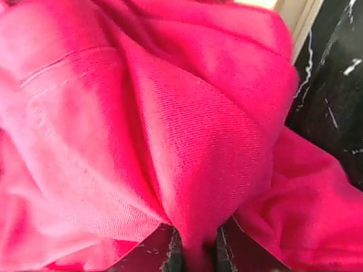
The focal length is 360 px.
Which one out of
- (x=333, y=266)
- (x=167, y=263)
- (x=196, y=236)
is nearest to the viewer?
(x=167, y=263)

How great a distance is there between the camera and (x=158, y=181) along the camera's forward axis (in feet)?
0.380

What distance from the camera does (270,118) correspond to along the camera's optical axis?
126mm

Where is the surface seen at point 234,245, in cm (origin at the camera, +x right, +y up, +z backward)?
(1.4, -3.0, -9.3)

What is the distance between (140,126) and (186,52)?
3.5 cm

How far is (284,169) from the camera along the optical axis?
0.150 metres

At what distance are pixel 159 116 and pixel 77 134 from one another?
0.031m

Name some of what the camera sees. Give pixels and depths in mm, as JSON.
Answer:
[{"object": "t-shirt", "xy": [183, 105], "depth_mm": 117}]

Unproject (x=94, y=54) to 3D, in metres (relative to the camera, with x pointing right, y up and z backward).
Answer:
(-0.030, 0.028, -0.129)

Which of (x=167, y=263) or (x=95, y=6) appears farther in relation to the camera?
(x=95, y=6)

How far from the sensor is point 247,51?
12.9 cm

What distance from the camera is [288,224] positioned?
0.470ft

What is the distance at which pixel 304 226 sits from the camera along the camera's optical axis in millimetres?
143

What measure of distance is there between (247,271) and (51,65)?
99 millimetres

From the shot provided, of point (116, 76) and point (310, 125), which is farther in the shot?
point (310, 125)

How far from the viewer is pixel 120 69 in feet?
0.422

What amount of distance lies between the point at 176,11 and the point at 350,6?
3.12 inches

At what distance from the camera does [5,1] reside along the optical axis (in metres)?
0.158
